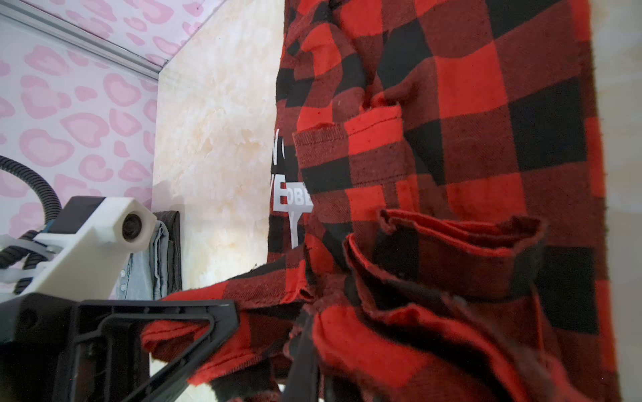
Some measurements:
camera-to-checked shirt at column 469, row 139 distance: 140 mm
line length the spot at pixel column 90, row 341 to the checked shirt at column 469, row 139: 230 mm
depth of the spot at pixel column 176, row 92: 480 mm
